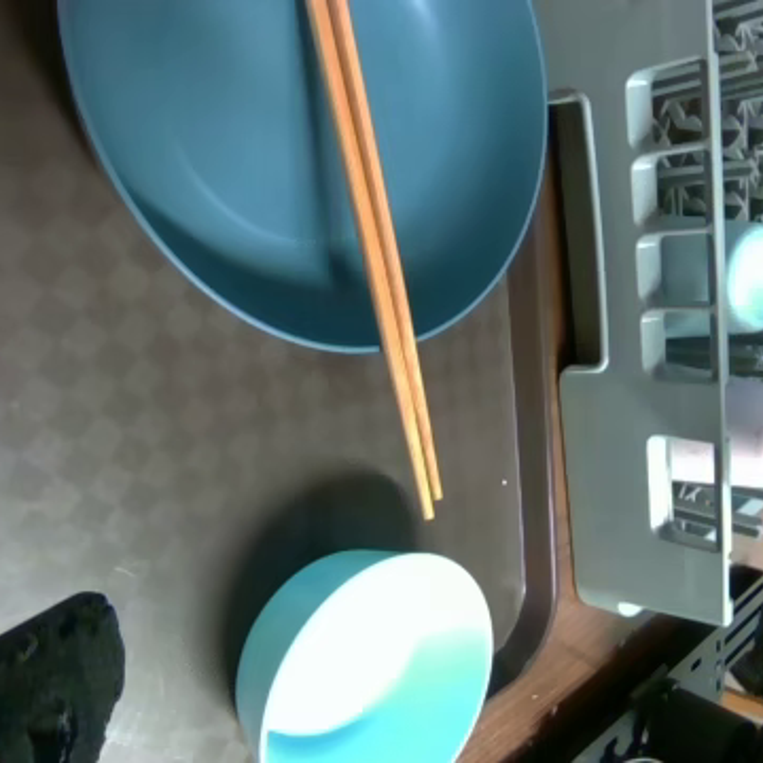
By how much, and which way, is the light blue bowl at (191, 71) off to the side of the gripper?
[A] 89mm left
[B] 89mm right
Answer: A
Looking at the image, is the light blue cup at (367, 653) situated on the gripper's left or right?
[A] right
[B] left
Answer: B
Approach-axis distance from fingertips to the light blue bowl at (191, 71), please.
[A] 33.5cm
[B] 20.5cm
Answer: B
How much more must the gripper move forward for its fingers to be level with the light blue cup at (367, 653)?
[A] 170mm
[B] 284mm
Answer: A
